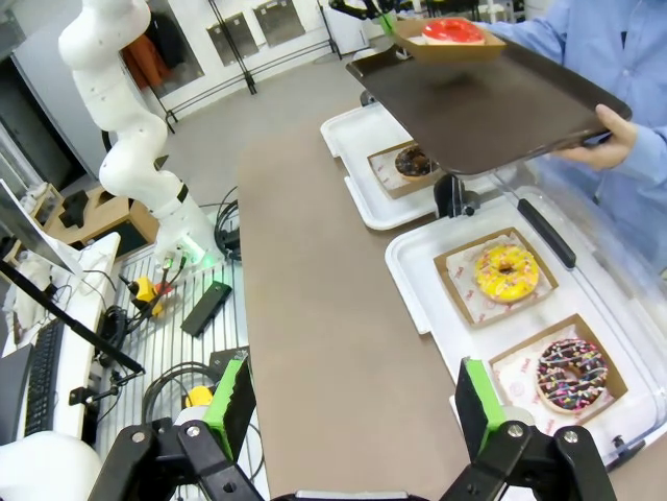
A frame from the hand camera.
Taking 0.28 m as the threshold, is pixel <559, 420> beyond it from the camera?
yes
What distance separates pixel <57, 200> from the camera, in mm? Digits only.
2809
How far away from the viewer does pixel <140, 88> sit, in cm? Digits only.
342.2
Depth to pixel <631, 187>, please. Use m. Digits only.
0.443
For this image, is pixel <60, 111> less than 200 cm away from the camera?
no
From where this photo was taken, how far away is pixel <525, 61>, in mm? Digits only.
487
